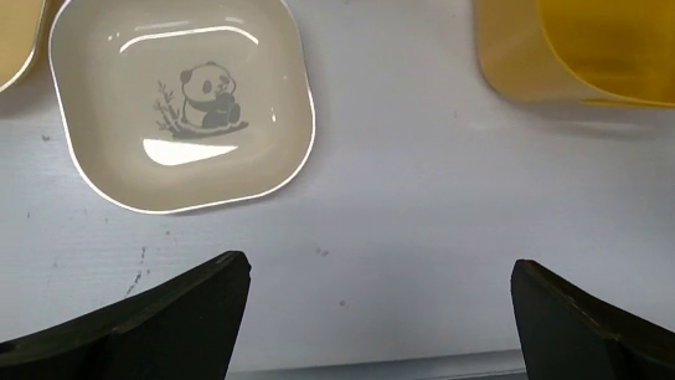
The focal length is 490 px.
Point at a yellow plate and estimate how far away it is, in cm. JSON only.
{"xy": [20, 4], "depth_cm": 29.4}
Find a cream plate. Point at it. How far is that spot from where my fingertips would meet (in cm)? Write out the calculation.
Where the fingertips would meet: pixel (377, 265), depth: about 14.9 cm
Cream plate: pixel (178, 66), depth: about 32.2 cm
Ahead = object depth - fingertip depth = 32.2 - 14.9 = 17.3 cm
Right of the fingertips: about -13.9 cm
Down from the fingertips: about -11.2 cm
Distance = sqrt(ahead^2 + right^2 + down^2) = sqrt(17.3^2 + (-13.9)^2 + (-11.2)^2) = 24.9 cm
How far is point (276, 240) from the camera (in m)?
0.341
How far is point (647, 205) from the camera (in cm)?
40.9
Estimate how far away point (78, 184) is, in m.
0.311
